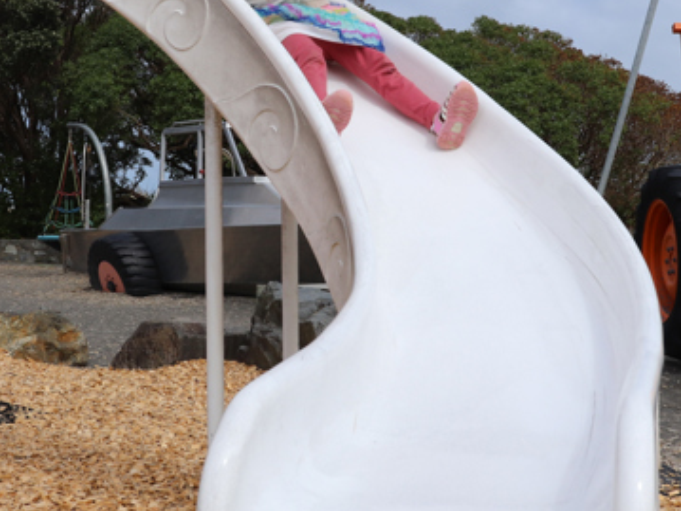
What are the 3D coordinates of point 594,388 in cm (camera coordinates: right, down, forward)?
(59, 31, 241)

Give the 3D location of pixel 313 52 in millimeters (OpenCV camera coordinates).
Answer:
(-91, -683, 3332)

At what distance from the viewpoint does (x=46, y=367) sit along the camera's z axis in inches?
222

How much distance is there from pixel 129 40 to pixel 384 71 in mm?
14165

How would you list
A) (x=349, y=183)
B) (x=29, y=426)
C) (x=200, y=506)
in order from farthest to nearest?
(x=29, y=426)
(x=349, y=183)
(x=200, y=506)

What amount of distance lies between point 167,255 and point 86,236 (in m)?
2.38

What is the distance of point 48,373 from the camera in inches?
214

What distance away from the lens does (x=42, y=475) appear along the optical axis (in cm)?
331

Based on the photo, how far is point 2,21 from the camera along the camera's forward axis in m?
17.1

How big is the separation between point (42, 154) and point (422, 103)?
16.3 metres

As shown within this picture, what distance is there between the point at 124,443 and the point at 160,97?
12.7 meters

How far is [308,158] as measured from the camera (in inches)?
108

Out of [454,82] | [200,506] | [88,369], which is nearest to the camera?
[200,506]

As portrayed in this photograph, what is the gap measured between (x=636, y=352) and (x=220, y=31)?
1.46 m

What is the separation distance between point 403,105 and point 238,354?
2.91 m

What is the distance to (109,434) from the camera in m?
4.00

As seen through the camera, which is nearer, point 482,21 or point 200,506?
point 200,506

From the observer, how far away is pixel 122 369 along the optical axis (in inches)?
228

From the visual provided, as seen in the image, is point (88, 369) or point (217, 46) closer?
point (217, 46)

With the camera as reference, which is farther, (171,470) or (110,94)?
(110,94)

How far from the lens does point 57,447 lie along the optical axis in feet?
12.3

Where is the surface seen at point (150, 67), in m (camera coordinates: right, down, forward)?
(-3.36, -3.32, 17.33)

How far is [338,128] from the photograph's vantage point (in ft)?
10.6
